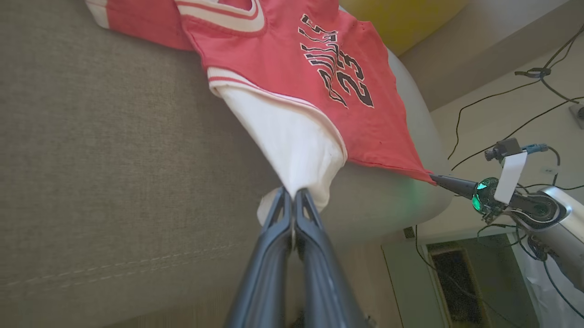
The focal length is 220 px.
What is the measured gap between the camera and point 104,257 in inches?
5.01

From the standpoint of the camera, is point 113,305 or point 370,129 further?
point 370,129

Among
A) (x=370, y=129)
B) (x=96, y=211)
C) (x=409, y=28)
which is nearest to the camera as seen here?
(x=96, y=211)

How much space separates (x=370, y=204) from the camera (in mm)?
321

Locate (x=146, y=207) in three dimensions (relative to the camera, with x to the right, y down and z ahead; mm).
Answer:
(-94, 21, 142)

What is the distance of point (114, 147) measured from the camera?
133 mm

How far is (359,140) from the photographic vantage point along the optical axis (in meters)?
0.29

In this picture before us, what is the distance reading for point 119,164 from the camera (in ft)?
0.44

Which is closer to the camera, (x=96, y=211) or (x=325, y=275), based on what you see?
(x=325, y=275)

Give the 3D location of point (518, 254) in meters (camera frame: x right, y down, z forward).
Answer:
(0.648, 0.233, 0.608)

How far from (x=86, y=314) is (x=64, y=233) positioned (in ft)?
0.17

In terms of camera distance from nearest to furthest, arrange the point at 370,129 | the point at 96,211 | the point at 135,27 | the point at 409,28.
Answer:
the point at 96,211 → the point at 135,27 → the point at 370,129 → the point at 409,28

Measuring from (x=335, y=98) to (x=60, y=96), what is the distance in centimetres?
25.2

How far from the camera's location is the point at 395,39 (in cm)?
78.6

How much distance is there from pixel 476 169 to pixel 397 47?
1.809ft

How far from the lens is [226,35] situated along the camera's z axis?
18.1 cm

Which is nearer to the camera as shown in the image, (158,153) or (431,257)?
(158,153)

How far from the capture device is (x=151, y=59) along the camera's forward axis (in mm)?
156

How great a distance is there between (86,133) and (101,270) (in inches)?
3.19

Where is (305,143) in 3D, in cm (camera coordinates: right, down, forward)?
(0.8, -1.9, 13.9)

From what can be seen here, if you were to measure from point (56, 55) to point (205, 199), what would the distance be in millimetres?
123

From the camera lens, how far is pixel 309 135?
14.8cm

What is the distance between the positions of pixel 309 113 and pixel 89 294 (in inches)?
7.05
